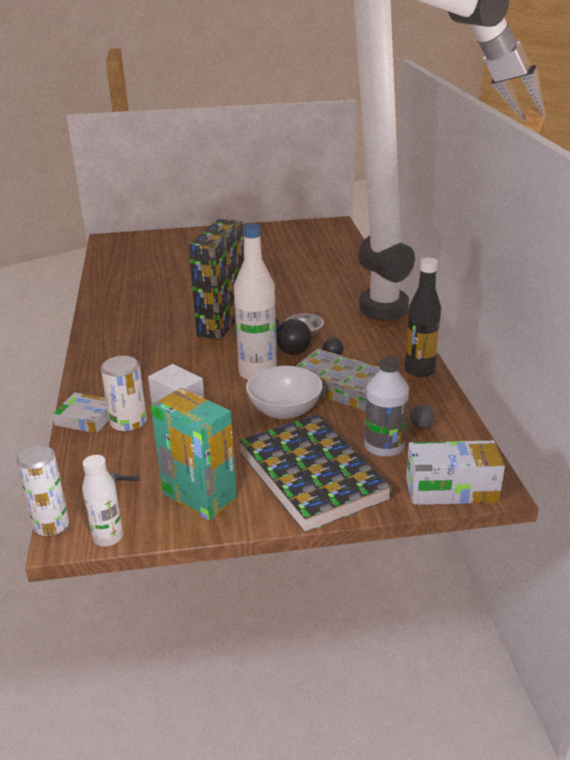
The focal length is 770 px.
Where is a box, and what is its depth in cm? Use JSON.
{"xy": [454, 472], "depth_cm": 114.7}
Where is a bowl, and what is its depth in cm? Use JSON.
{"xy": [284, 391], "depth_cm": 144.2}
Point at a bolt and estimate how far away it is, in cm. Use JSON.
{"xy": [125, 477], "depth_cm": 123.4}
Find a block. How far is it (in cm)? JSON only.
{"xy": [534, 119], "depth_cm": 173.6}
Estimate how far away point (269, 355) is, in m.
1.480
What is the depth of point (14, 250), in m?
3.681
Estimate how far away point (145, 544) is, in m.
1.117
